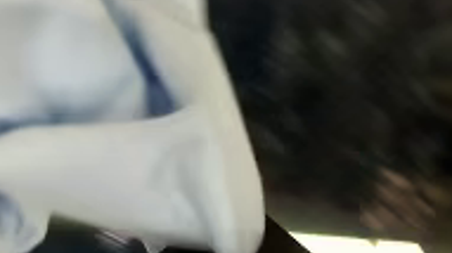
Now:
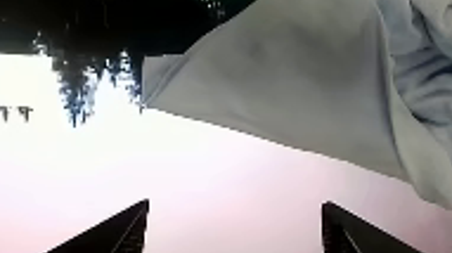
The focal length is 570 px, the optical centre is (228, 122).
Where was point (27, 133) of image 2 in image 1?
out of view
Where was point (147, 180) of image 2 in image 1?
out of view
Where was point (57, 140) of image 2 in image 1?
out of view
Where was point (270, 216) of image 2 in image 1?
out of view
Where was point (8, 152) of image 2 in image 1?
out of view
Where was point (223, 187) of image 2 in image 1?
out of view
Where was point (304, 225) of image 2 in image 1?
out of view
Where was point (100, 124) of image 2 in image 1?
out of view
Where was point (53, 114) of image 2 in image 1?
out of view
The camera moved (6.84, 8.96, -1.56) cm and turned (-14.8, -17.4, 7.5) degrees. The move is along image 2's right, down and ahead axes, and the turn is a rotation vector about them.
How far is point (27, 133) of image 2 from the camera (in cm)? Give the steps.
Same point in image 1: out of view, so can't triangulate
Estimated depth: about 37.4 cm
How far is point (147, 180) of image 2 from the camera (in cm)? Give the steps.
Same point in image 1: out of view, so can't triangulate
Estimated depth: about 40.4 cm
